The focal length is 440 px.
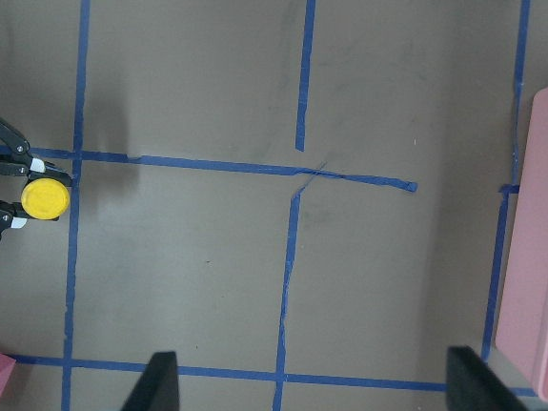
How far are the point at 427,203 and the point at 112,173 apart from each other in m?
0.35

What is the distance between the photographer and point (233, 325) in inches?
19.90

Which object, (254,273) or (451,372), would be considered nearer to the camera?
(451,372)

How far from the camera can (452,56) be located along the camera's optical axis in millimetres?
484

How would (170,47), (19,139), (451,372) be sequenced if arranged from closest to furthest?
(451,372) < (19,139) < (170,47)

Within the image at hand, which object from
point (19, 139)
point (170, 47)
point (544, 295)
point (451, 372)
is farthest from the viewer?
point (170, 47)

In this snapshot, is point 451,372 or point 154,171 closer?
point 451,372

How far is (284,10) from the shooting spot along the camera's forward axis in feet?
1.56

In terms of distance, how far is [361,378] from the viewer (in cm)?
51.4

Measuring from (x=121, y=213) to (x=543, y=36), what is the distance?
1.664 ft

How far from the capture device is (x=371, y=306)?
507 millimetres

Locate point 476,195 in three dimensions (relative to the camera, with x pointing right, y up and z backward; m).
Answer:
(0.229, 0.011, -0.498)

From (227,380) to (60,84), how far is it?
0.38 meters

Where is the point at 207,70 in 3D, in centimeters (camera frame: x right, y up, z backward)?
(-7.3, 14.7, -48.0)

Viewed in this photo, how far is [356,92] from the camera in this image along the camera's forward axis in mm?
486

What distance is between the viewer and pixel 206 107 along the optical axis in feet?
1.59

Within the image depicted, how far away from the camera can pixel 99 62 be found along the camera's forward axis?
1.566 feet

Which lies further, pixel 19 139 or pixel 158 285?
pixel 158 285

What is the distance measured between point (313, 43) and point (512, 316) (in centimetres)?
36.7

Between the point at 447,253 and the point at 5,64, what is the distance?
53.1 cm

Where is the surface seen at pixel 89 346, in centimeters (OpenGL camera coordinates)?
(-21.0, -16.0, -50.5)

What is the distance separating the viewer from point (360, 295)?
50.5 cm

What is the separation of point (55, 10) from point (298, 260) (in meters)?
0.38
